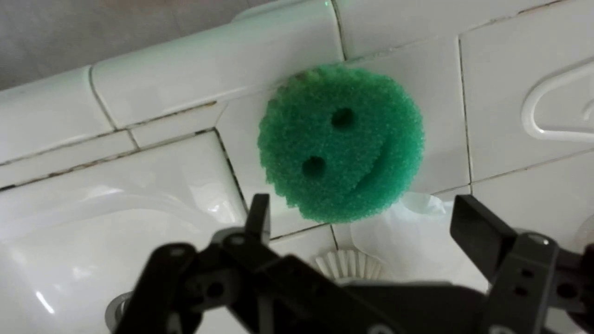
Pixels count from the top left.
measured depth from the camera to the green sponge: 19.5 cm
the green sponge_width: 9.6 cm
